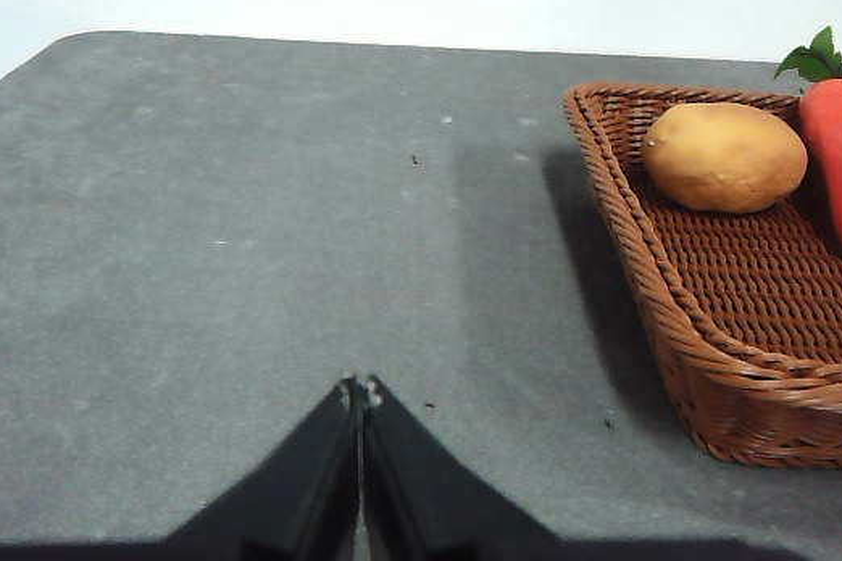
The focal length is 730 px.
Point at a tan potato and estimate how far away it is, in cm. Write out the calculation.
Pixel: (729, 158)
Opposite edges: (644, 157), (807, 157)
Size in the image = 807 − 644 = 163 px
True size ≈ 8.7 cm
Depth = focal length × true size ÷ size in the image = 730 × 8.7 ÷ 163 = 39.0 cm
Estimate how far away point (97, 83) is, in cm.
60.9
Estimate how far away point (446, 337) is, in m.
0.34
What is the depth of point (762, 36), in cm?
73.0
